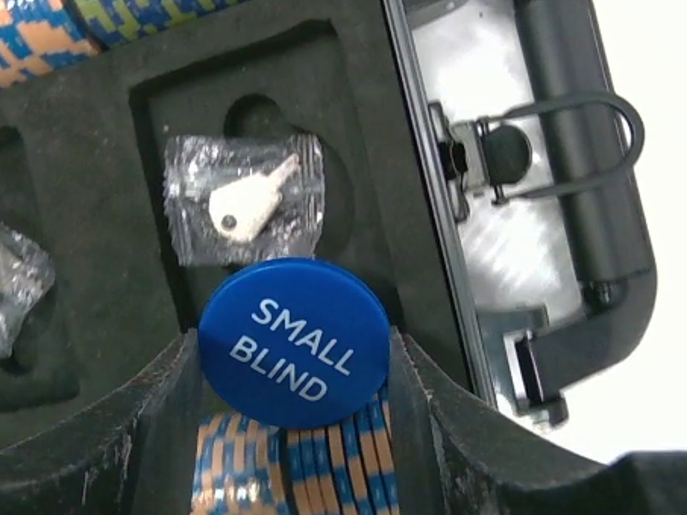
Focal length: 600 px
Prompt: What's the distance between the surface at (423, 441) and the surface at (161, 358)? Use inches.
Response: 2.4

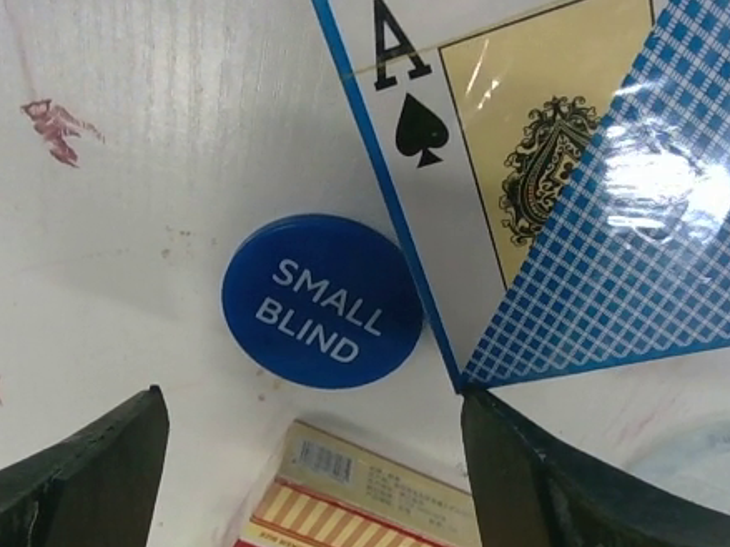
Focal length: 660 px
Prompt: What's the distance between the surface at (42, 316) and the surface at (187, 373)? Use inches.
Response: 1.6

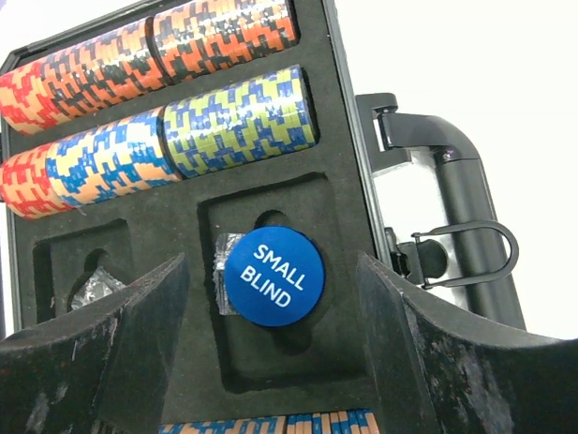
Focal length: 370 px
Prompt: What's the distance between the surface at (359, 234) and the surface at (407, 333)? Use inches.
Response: 2.8

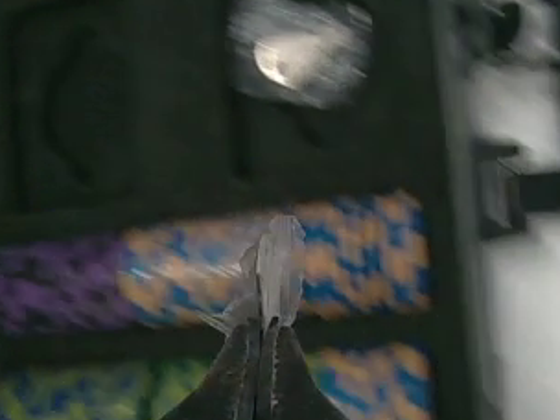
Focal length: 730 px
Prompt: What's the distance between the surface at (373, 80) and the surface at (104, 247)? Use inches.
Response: 4.7

